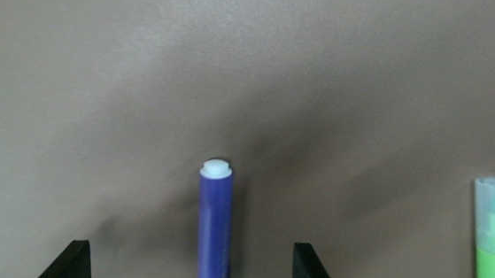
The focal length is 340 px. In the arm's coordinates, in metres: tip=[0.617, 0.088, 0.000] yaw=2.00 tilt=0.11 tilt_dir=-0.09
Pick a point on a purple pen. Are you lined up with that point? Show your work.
Purple pen: at (213, 250)
Spot straight below the gripper: (194, 244)
Offset right in the picture ≈ 0.010 m
Offset up in the picture ≈ 0.000 m
Picture right, in the arm's axes = (cos(yaw), sin(yaw)) = (cos(2.00), sin(2.00)) = (-0.416, 0.909)
Picture up, in the arm's axes = (-sin(yaw), cos(yaw)) = (-0.909, -0.416)
Move = offset right * picture right + offset up * picture up = 0.010 * (-0.416, 0.909) + 0.000 * (-0.909, -0.416) = (-0.004, 0.009) m
New position = tip + move = (0.617, 0.088) + (-0.004, 0.009) = (0.613, 0.097) m
Length of the move = sqrt((-0.004)^2 + 0.009^2) = 0.010 m
Lined up (within 0.02 m)? 0.010 < 0.02, so yes
